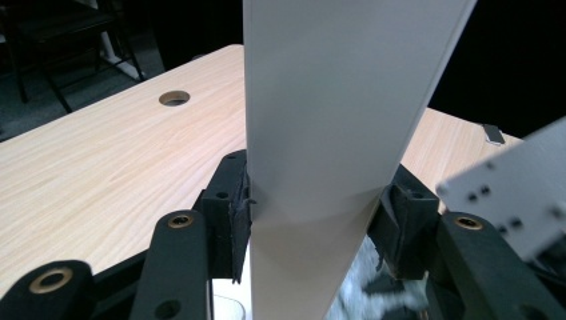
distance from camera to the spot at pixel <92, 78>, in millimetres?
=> 1681 mm
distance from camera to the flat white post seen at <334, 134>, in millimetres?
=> 75 mm
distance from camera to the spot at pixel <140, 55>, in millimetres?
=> 1953 mm
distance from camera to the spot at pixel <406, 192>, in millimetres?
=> 78 mm
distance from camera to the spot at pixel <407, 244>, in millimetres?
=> 77 mm
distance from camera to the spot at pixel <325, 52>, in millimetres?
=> 63 mm
